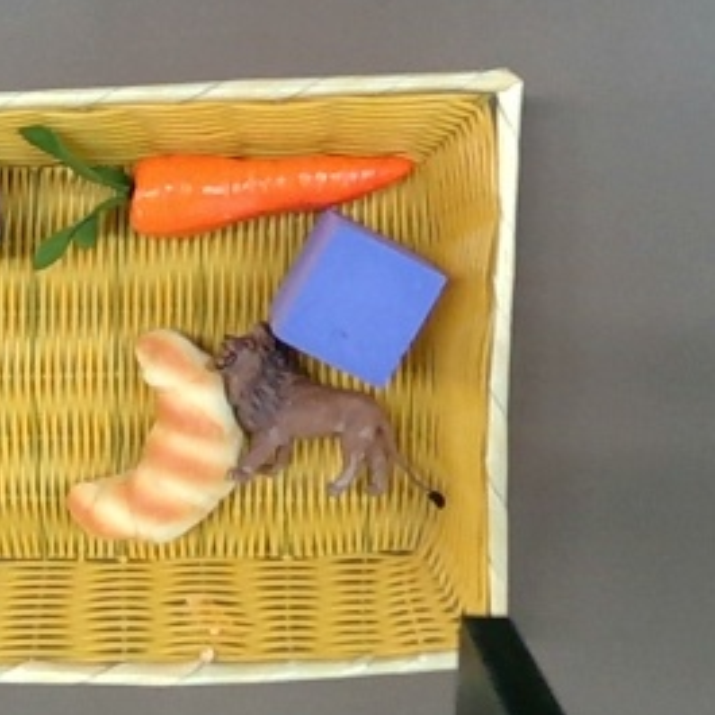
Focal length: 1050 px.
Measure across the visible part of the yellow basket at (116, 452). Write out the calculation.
True span ≈ 28.1 cm
Edges: (102, 90), (126, 680)
Span in the image = √((126 − 102)² + (680 − 90)²) = 590 px
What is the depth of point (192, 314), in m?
0.551
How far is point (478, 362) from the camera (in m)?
0.492
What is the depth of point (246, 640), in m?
0.519
